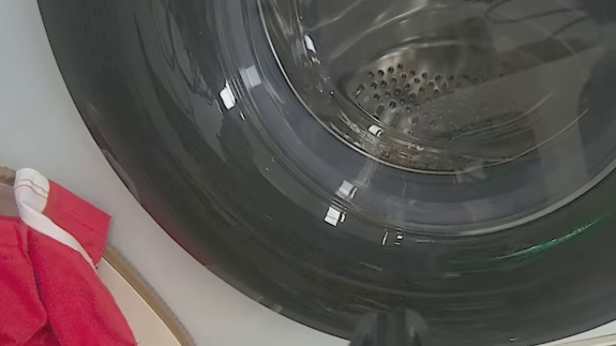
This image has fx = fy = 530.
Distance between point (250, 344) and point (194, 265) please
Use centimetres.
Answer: Roughly 9.9 cm
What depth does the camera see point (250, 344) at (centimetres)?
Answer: Roughly 53.0 cm
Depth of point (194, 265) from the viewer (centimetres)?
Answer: Roughly 52.0 cm
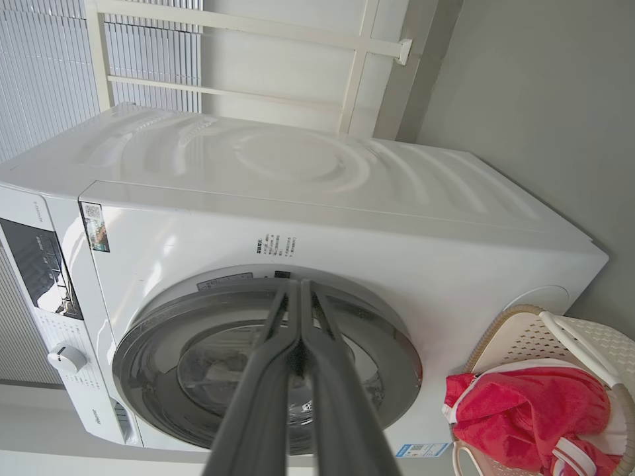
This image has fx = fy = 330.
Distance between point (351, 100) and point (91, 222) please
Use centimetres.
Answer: Roughly 102.9 cm
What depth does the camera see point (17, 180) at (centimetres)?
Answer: Roughly 38.2 cm
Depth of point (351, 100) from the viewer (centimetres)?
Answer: Roughly 120.9 cm
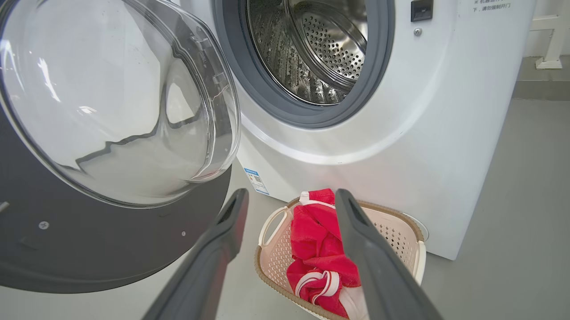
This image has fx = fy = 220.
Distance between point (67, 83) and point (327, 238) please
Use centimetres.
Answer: Roughly 45.2 cm
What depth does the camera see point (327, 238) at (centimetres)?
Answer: Roughly 45.5 cm
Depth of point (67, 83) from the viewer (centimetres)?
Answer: Roughly 21.3 cm
